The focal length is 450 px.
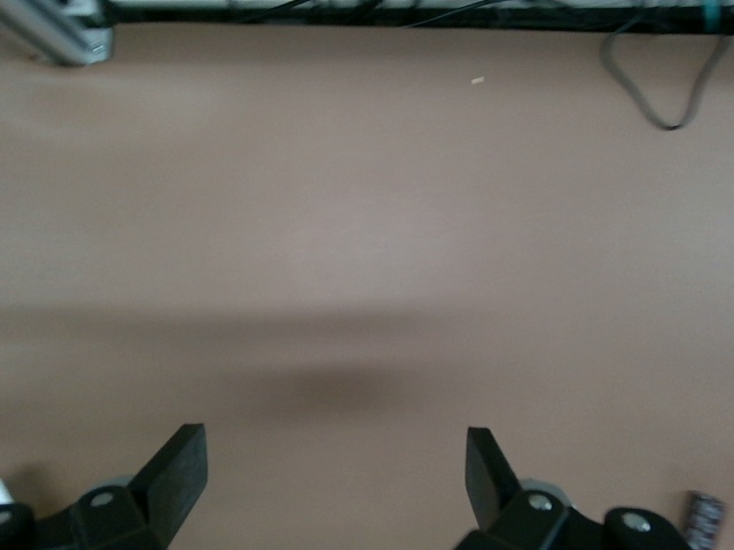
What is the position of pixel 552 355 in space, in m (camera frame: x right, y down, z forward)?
(0.208, 0.090, 0.504)

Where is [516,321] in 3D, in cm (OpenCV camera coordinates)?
(16.6, 5.1, 50.2)

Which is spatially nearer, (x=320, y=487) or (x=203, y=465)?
(x=203, y=465)

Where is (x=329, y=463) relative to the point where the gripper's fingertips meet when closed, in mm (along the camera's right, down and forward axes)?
(-34, 149, 330)

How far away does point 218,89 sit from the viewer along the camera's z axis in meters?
0.484

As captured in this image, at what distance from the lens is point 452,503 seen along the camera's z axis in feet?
1.642

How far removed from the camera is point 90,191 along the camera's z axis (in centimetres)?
47.9

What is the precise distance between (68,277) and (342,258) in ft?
0.981

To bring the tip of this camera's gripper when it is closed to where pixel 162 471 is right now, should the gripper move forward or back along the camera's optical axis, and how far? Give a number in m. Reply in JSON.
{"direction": "back", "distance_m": 0.045}

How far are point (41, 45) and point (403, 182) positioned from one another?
385mm

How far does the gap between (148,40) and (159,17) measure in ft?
0.094

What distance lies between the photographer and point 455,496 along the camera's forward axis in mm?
501

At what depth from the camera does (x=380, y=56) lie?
19.36 inches

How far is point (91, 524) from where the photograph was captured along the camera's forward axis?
98 millimetres

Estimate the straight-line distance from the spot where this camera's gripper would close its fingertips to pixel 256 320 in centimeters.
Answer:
34.5

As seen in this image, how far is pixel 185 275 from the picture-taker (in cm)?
48.5

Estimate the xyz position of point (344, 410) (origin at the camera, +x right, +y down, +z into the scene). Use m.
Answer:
(-0.028, 0.149, 0.494)

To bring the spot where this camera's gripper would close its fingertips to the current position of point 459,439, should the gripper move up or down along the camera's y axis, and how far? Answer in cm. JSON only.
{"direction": "down", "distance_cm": 12.4}

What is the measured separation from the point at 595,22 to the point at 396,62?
0.234 m

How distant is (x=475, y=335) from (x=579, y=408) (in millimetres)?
149

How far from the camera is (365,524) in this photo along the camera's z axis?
0.496m

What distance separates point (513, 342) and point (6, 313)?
558 mm

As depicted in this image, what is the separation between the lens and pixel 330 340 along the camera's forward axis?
19.39 inches

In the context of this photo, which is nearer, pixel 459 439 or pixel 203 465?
pixel 203 465
